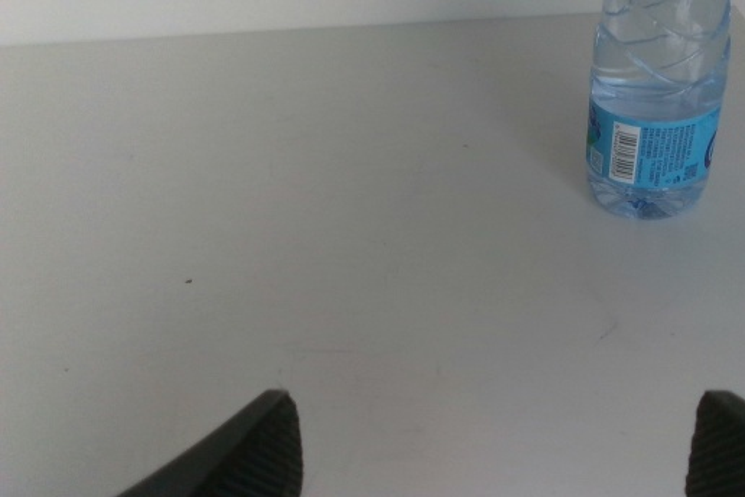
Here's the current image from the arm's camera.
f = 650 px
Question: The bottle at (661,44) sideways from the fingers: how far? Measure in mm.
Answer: Just about 84 millimeters right.

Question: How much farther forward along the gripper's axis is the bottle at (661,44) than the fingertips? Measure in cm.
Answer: Approximately 21.3 centimeters.

